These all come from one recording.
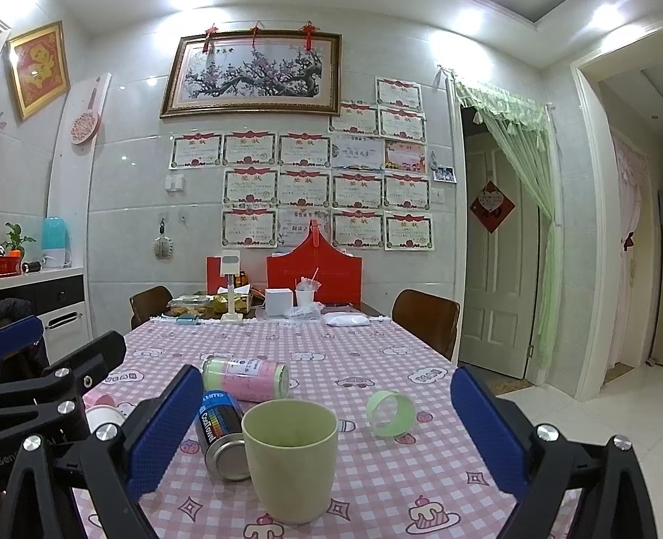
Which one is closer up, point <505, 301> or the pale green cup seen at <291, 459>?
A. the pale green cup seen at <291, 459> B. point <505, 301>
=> A
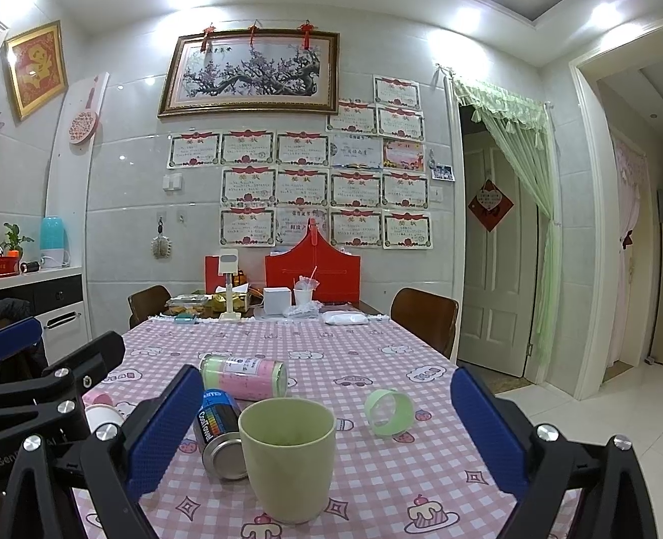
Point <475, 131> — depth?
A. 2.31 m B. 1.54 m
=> A
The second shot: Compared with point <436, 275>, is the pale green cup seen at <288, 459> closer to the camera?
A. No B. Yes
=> B
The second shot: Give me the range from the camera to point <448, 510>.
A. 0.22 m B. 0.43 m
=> A
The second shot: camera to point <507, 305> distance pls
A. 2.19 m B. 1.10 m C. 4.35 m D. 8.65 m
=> A
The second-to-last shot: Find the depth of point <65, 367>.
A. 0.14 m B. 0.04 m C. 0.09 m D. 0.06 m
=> C
